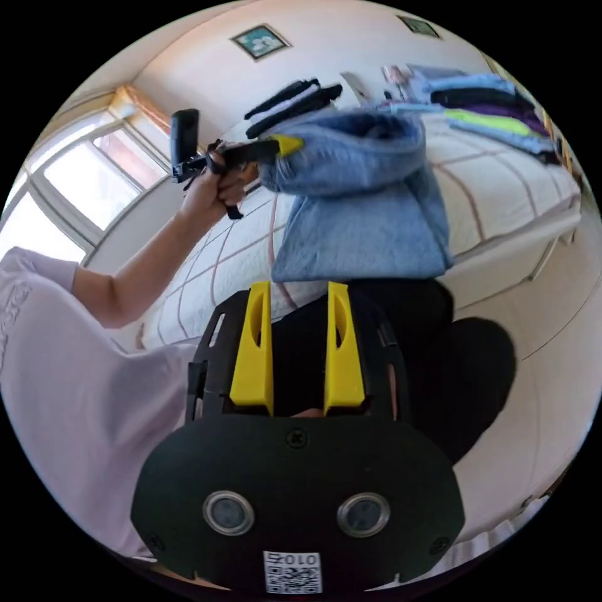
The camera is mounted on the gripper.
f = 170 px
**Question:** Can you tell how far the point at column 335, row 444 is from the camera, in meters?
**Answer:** about 0.043 m

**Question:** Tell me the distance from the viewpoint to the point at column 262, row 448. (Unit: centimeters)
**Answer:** about 4.2 cm

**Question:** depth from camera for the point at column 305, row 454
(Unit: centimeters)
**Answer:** about 4.1 cm

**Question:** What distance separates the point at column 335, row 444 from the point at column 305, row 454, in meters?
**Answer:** about 0.009 m

